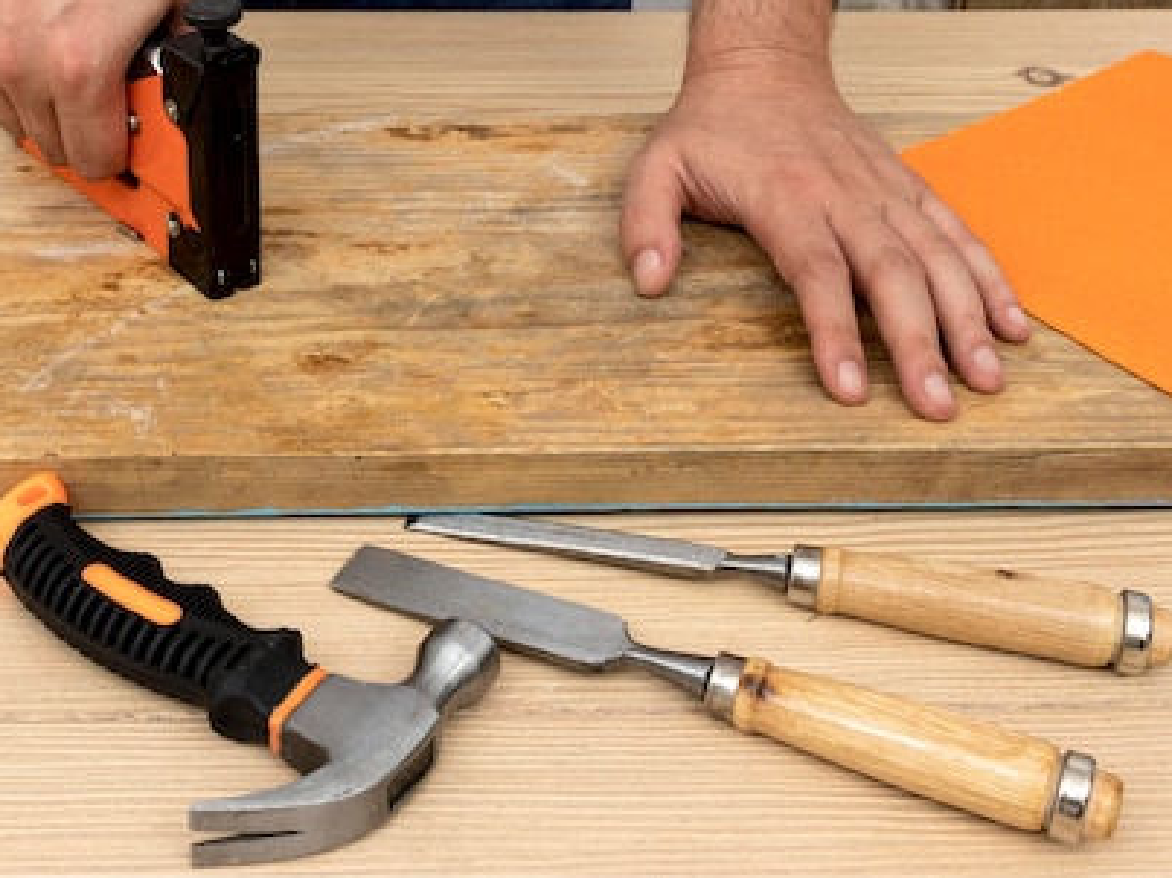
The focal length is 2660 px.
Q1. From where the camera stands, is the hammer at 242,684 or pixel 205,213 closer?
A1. The nearer one is the hammer at 242,684.

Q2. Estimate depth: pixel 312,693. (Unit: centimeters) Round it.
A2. Close to 84 centimeters.

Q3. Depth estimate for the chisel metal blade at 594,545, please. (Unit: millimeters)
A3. I'd estimate 920 millimeters.

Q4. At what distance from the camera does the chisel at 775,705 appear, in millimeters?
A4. About 832 millimeters from the camera.

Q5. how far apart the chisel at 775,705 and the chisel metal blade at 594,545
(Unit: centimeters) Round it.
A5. Somewhere around 11 centimeters.

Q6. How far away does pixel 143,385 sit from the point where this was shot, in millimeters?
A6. Close to 986 millimeters.

